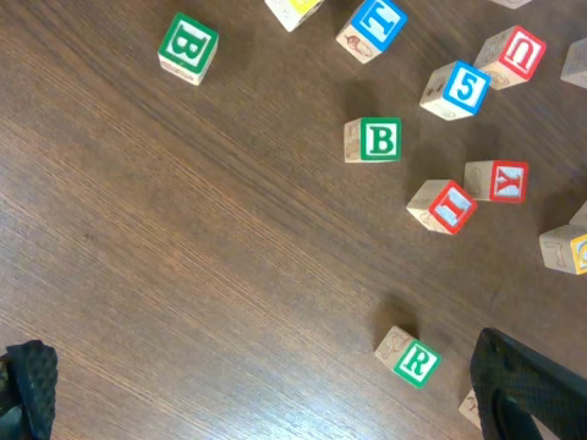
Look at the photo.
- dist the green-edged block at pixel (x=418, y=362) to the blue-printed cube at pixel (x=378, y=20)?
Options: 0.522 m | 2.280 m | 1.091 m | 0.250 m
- 0.250 m
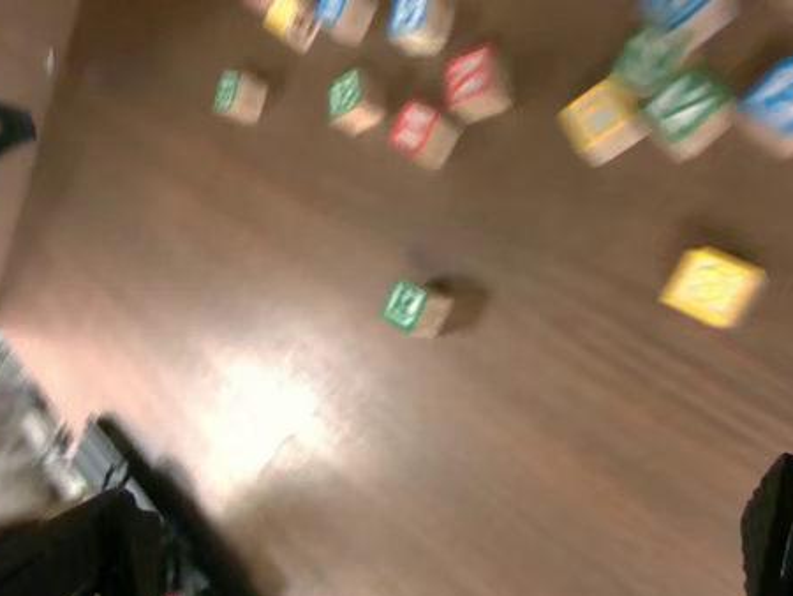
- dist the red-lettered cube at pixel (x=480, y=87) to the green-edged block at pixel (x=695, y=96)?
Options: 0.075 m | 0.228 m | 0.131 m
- 0.131 m
